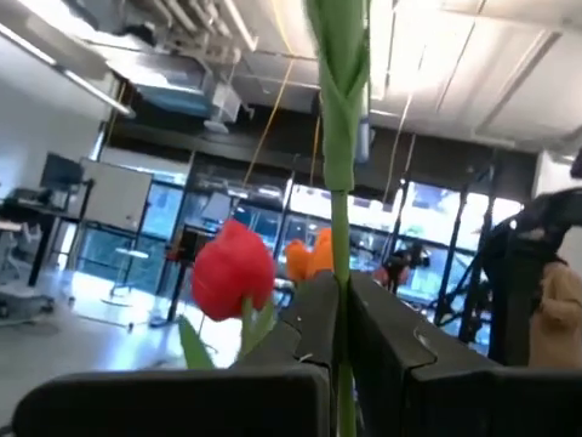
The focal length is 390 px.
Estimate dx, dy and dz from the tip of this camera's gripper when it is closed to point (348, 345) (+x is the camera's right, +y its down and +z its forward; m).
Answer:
(-0.001, 0.010, -0.016)

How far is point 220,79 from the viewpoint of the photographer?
4.863m

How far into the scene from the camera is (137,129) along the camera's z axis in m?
5.535

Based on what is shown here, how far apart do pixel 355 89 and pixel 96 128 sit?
608.8 cm

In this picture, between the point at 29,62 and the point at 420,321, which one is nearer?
the point at 420,321

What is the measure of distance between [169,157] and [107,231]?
1.260 meters

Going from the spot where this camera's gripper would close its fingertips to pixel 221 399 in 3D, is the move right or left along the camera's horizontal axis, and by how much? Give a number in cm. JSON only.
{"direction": "left", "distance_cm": 2.1}

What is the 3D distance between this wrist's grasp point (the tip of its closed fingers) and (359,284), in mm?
16

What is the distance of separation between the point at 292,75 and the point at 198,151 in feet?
5.601

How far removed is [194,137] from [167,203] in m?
0.969

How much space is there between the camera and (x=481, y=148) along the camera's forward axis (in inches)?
192.26

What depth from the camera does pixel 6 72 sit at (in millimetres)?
4224

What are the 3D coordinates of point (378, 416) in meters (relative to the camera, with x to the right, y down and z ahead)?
(0.016, 0.037, 0.072)

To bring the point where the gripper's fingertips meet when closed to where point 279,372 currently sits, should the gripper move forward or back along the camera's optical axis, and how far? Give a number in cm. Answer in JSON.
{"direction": "back", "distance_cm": 7.3}

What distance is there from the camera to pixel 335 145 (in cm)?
9.2

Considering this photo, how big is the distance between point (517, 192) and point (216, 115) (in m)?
3.934

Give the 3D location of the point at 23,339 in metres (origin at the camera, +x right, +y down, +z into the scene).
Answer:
(-2.040, 0.922, 3.040)

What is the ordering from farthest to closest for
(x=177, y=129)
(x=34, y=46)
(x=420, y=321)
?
(x=177, y=129), (x=34, y=46), (x=420, y=321)

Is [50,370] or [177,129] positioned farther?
[177,129]

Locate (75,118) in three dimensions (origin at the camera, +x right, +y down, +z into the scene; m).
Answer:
(-2.741, -1.276, 5.094)

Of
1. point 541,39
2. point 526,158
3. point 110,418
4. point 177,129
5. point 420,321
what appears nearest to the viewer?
point 110,418

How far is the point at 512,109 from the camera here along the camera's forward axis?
155.83 inches

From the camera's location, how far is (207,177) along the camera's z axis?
526.4 cm

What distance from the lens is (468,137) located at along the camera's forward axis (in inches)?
187.93

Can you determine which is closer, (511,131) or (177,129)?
(511,131)

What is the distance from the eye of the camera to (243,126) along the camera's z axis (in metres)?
5.342

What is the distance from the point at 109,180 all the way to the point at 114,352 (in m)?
2.761
